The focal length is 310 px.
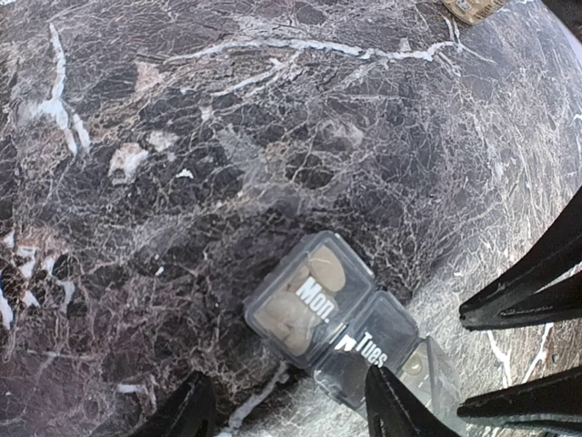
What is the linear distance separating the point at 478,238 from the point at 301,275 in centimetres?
11.8

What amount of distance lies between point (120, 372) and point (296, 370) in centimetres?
6.7

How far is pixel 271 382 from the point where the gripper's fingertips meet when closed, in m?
0.019

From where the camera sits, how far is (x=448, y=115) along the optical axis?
0.153m

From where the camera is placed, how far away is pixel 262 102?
0.394 ft

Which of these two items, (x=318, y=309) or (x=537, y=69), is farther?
(x=537, y=69)

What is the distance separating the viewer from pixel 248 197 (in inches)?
4.49

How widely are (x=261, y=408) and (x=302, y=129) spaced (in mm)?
112

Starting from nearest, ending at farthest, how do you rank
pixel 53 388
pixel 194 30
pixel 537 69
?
1. pixel 53 388
2. pixel 194 30
3. pixel 537 69

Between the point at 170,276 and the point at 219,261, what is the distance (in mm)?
18

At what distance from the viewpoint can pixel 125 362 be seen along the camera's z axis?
9.3 cm

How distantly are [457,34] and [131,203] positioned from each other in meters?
0.230

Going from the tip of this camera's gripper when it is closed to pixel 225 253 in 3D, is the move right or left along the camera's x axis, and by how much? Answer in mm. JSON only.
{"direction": "left", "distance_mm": 23}

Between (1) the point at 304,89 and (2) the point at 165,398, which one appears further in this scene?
(1) the point at 304,89

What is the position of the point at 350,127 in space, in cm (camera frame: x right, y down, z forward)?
(3.0, -4.1, 13.1)

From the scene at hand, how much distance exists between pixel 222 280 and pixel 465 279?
0.402 ft

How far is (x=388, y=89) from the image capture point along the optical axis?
14.1cm

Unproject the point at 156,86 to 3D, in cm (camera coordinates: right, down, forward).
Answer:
(-4.9, -5.2, 10.8)

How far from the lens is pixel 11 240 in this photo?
0.085m

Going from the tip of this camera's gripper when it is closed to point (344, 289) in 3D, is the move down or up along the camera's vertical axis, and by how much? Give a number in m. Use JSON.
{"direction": "up", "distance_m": 0.032}

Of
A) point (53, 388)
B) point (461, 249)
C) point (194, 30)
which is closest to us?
point (53, 388)

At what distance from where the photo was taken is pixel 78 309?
0.091 meters

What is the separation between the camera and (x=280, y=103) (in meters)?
0.122

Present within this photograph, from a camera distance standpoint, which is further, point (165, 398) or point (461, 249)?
point (461, 249)

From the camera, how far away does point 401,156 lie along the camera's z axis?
138 millimetres

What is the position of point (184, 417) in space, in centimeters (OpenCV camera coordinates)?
(-2.5, 5.0, 6.6)

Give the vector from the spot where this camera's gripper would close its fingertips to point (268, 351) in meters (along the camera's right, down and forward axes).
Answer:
(-0.008, -0.005, 0.017)
